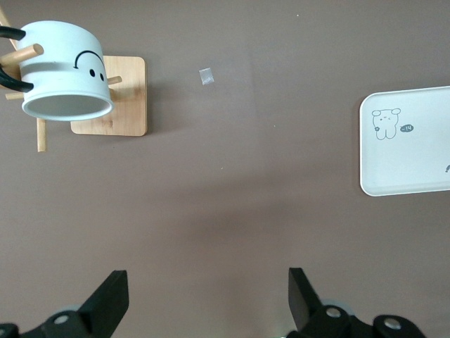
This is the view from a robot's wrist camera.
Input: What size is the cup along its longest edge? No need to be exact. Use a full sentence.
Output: The span of the cup along its longest direction is 120 mm.
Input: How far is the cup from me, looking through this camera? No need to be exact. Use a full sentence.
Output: The camera is separated from the cup by 288 mm.
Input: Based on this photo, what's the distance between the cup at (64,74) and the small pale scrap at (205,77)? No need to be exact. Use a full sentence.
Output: The straight-line distance between the cup and the small pale scrap is 316 mm.
